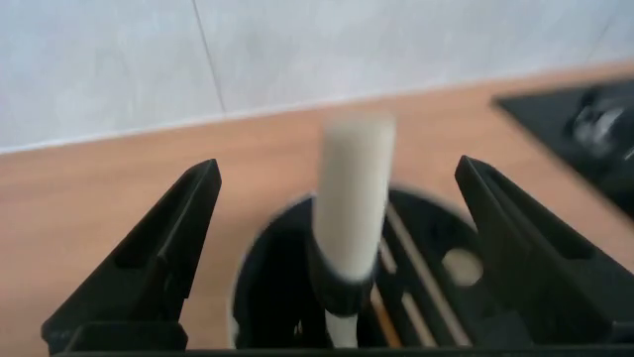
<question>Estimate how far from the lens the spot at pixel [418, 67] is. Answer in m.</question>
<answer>0.667</answer>
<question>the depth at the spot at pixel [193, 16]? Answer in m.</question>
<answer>0.540</answer>
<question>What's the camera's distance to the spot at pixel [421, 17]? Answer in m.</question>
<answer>0.601</answer>
